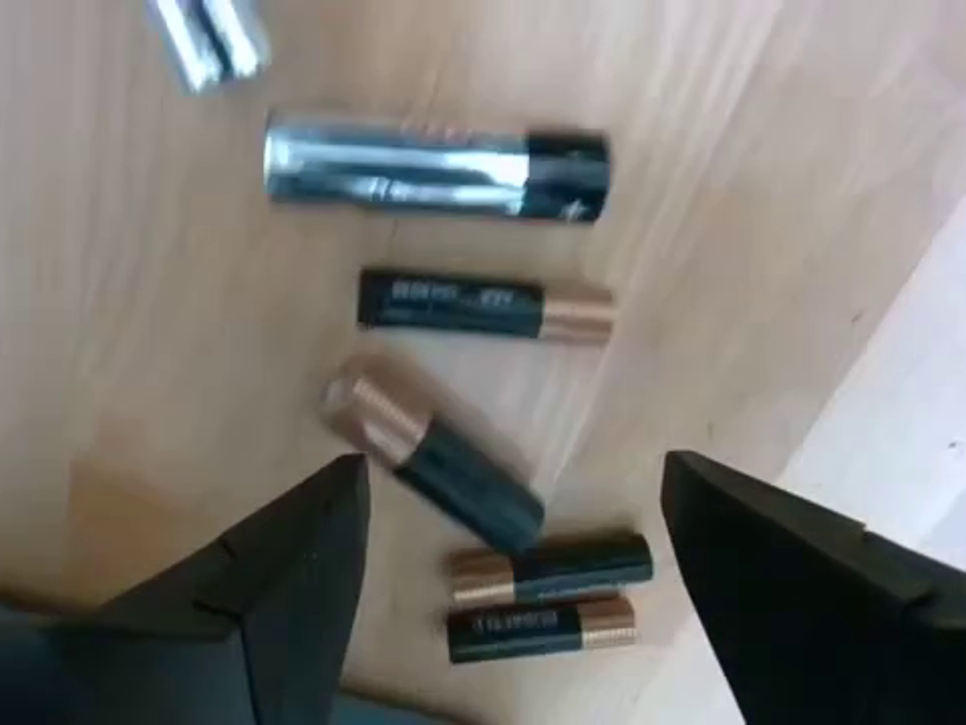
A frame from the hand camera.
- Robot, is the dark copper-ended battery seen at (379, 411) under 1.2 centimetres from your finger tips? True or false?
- False.
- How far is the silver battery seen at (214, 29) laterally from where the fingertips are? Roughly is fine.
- 4 centimetres left.
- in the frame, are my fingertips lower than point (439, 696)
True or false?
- False.
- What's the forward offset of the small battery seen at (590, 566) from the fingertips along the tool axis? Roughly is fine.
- 2 centimetres.
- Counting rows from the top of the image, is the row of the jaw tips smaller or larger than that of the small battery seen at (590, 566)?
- Smaller.
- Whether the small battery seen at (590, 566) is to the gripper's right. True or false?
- True.
